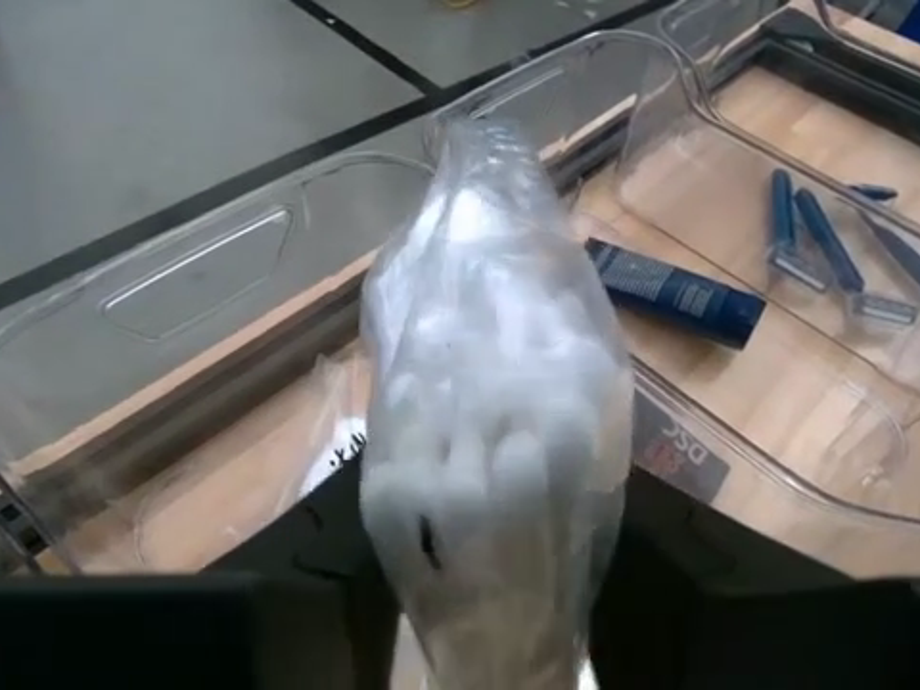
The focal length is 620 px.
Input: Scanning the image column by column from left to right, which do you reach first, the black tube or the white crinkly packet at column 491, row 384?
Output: The white crinkly packet
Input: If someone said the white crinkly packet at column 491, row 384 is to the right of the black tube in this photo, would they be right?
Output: No
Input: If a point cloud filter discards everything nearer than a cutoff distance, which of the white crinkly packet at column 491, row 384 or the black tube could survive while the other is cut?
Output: The black tube
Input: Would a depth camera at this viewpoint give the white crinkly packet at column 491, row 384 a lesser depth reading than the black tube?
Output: Yes
